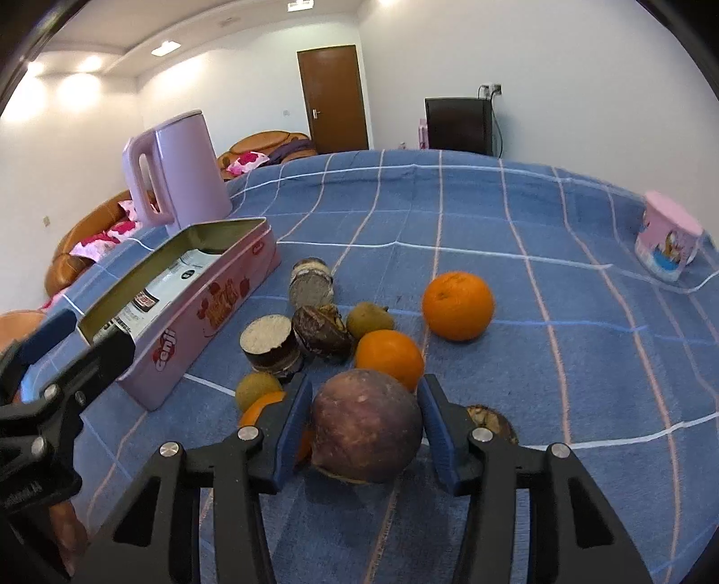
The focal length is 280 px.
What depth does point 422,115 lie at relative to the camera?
2.073m

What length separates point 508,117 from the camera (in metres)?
1.121

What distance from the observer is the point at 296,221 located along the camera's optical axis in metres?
0.350

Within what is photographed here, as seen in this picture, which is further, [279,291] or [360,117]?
[360,117]

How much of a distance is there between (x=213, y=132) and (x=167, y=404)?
4.487m

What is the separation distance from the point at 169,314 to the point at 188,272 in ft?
0.511

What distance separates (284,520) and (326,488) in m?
0.027

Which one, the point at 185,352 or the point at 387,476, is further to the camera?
the point at 185,352

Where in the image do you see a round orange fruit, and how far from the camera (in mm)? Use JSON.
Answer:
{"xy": [457, 306], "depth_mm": 152}

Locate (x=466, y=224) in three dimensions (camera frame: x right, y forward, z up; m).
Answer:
(0.119, 0.292, 0.097)

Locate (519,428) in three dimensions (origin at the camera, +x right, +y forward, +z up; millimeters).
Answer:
(82, 117, -62)

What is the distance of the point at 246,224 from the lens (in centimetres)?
26.3

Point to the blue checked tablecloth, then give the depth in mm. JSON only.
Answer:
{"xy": [562, 277], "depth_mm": 202}

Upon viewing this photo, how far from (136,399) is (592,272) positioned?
40.1cm

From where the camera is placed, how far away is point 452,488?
0.198 feet

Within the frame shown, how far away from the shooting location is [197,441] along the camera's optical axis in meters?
0.130

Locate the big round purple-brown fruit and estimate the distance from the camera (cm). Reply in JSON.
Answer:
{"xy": [366, 423], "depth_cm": 9.0}

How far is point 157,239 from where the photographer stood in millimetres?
410

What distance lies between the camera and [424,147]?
2.032 meters

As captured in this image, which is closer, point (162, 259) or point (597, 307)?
point (597, 307)
